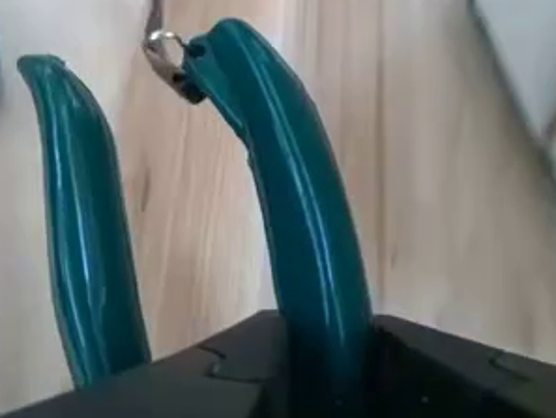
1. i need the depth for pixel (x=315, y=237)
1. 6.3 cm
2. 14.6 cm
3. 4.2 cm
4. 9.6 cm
4
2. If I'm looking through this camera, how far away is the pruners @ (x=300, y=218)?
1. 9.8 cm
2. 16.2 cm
1
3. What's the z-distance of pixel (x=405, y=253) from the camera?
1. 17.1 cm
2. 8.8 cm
1
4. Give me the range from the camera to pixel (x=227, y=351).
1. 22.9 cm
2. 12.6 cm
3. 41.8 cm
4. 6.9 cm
4
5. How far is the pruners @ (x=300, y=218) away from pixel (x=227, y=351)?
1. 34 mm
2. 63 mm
1
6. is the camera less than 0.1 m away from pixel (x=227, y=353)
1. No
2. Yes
2
